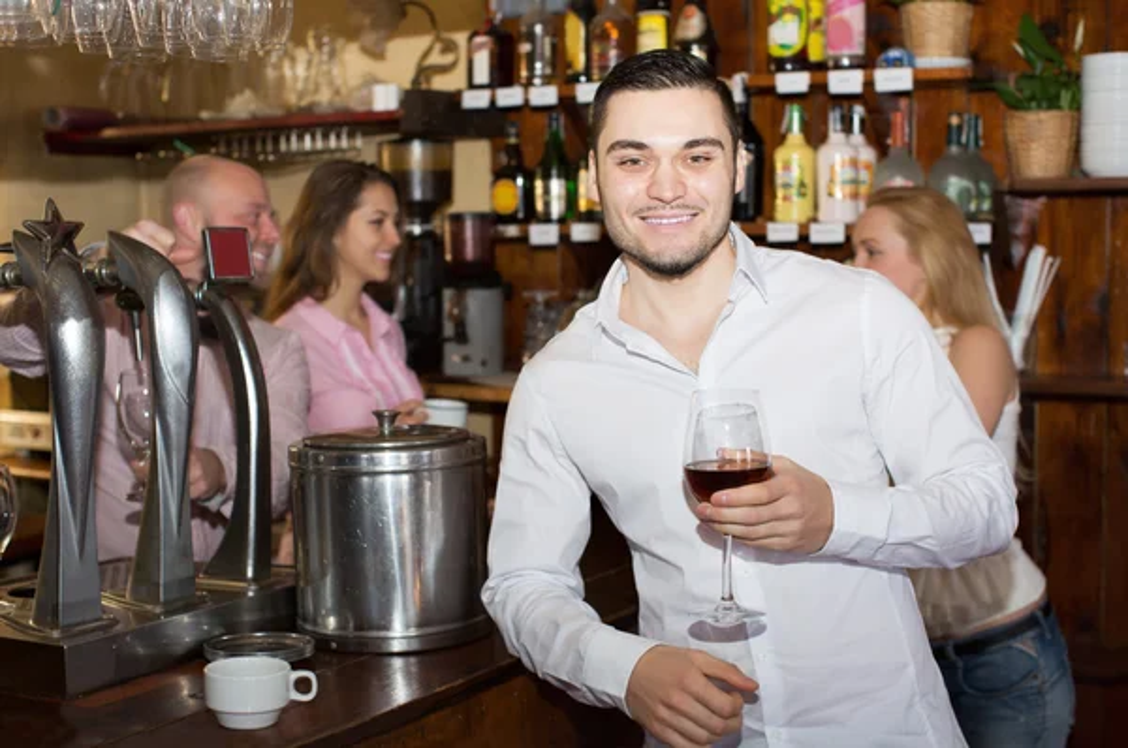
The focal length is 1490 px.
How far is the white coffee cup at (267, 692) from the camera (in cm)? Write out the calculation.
Edge pixels: (203, 691), (318, 691)
True span ≈ 13.6 cm
Span in pixels = 318 − 203 = 115 px
Distance from the camera = focal length × true span ÷ span in pixels = 1490 × 13.6 ÷ 115 = 176.2 cm
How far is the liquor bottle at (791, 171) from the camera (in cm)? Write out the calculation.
Edge pixels: (794, 103), (794, 223)
True span ≈ 33.0 cm
Span in pixels = 223 − 103 = 120 px
Distance from the camera = focal length × true span ÷ span in pixels = 1490 × 33.0 ÷ 120 = 409.8 cm
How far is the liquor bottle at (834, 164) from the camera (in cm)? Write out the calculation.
Edge pixels: (834, 104), (837, 222)
True span ≈ 31.7 cm
Span in pixels = √((837 − 834)² + (222 − 104)²) = 118 px
Distance from the camera = focal length × true span ÷ span in pixels = 1490 × 31.7 ÷ 118 = 400.3 cm
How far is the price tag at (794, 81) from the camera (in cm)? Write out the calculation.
Edge pixels: (773, 84), (811, 81)
True span ≈ 10.1 cm
Span in pixels = √((811 − 773)² + (84 − 81)²) = 38 px
Distance from the camera = focal length × true span ÷ span in pixels = 1490 × 10.1 ÷ 38 = 396.0 cm
